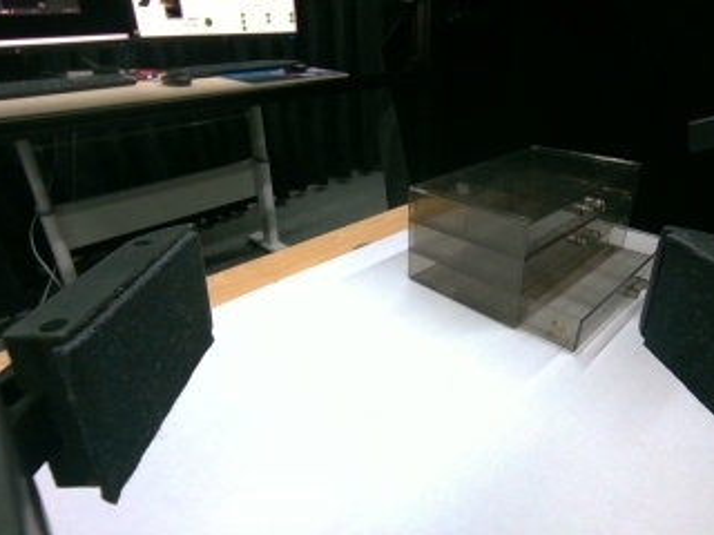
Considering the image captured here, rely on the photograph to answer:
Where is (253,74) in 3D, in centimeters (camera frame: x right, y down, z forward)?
(-33.0, -62.0, 157.1)

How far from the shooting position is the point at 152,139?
2069 millimetres

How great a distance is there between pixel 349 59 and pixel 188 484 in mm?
2661

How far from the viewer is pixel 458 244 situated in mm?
443

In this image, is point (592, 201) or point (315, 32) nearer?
point (592, 201)

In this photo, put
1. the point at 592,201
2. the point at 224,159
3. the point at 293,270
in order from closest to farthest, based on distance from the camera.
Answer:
1. the point at 592,201
2. the point at 293,270
3. the point at 224,159

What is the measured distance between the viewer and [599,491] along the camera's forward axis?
0.902ft

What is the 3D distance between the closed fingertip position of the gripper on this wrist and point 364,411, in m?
0.26

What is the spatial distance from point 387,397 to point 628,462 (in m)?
0.16

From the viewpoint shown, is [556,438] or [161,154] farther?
[161,154]

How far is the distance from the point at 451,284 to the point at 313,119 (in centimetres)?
235.7

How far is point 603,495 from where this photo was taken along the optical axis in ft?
0.90

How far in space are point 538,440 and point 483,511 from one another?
0.229 ft

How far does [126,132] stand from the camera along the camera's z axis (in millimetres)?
1993

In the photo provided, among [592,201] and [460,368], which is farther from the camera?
[592,201]

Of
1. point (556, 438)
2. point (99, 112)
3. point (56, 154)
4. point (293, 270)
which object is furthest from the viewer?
point (56, 154)

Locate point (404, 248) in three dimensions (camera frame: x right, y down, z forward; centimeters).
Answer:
(5.9, -2.3, 58.6)

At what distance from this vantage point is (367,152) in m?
3.01

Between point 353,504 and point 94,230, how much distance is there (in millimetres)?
1646

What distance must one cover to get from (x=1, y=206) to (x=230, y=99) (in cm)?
91.9

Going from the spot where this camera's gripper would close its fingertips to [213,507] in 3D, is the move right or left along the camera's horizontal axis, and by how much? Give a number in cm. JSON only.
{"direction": "left", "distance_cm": 10.1}

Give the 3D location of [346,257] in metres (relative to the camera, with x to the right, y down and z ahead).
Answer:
(-0.011, -0.012, 0.573)

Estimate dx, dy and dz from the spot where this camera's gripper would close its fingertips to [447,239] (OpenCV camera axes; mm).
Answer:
(68, -33, 341)

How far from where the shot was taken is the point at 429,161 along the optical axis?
1.62 metres

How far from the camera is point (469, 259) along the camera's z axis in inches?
17.32

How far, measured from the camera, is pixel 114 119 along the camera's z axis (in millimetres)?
1071

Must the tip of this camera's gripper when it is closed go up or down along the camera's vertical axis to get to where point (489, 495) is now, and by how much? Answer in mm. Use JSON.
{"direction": "down", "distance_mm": 128}
